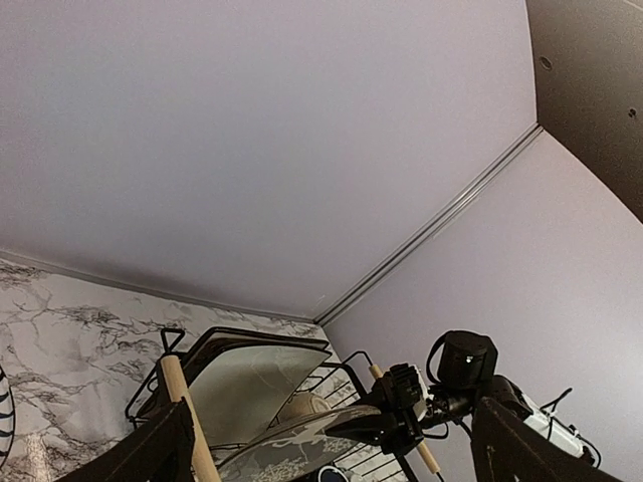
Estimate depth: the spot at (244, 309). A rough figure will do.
Roughly 81 centimeters.
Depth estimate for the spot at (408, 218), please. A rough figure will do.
Roughly 90 centimeters.
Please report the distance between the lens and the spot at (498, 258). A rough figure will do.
Roughly 87 centimeters.
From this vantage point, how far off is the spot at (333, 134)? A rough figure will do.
Roughly 56 centimeters.
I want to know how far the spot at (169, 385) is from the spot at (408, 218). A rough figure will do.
Roughly 76 centimeters.
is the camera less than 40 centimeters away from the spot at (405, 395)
Yes.
